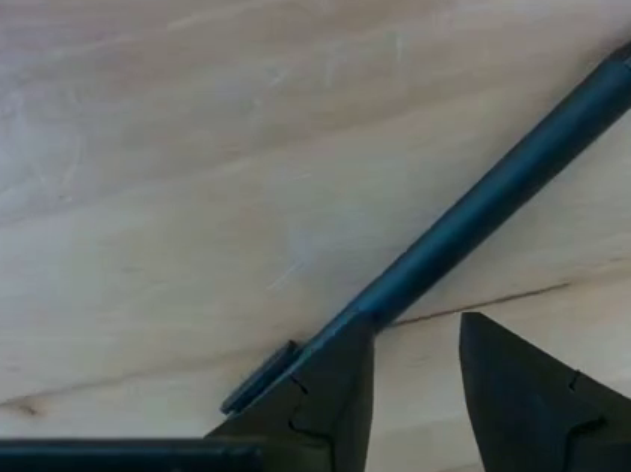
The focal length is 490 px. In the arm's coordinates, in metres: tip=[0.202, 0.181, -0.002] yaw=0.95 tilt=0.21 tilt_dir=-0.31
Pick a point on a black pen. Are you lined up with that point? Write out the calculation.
Black pen: at (458, 214)
Going straight down, the gripper lands at: (420, 307)
Error right in the picture ≈ 0.007 m
Error up in the picture ≈ 0.027 m
Picture right, in the arm's axes = (cos(yaw), sin(yaw)) = (cos(0.95), sin(0.95)) = (0.582, 0.813)
Picture up, in the arm's axes = (-sin(yaw), cos(yaw)) = (-0.813, 0.582)
Move = error right × picture right + error up × picture up = 0.007 × (0.582, 0.813) + 0.027 × (-0.813, 0.582) = (-0.018, 0.021) m
New position = tip + move = (0.202, 0.181) + (-0.018, 0.021) = (0.184, 0.202) m
Distance to move = √((-0.018)² + 0.021²) = 0.028 m
Lined up (within 0.02 m)? 0.028 ≥ 0.02, so no
